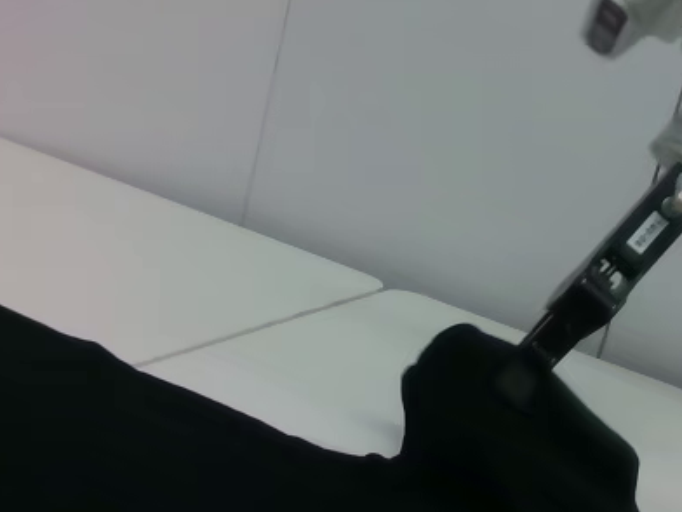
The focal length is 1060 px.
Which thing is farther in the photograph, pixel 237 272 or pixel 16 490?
pixel 237 272

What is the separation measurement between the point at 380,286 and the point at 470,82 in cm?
18.8

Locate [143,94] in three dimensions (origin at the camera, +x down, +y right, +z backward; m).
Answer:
(-0.150, -0.183, -1.010)

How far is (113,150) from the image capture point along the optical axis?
1.03m

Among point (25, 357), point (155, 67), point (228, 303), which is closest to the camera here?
point (25, 357)

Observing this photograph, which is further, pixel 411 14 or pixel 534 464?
pixel 411 14

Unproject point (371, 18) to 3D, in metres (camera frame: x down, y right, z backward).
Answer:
(-0.203, 0.026, -0.909)

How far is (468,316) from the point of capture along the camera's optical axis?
2.910 ft

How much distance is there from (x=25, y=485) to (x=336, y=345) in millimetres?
304

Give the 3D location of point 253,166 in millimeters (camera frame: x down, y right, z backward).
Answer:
(-82, -80, -976)

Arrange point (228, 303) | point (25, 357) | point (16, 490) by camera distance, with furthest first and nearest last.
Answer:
point (228, 303) → point (25, 357) → point (16, 490)

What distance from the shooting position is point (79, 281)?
73.3 centimetres

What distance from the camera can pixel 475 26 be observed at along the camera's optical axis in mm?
873

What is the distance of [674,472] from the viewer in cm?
65.7

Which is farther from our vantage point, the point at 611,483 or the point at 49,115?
the point at 49,115

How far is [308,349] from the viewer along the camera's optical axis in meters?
0.71

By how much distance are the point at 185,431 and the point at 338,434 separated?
9.3 centimetres

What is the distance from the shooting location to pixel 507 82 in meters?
0.87

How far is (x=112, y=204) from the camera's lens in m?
0.94

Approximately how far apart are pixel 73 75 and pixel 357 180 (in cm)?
30.2

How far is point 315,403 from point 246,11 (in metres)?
0.45

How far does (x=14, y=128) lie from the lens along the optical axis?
106.8cm

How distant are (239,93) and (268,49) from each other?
0.161ft
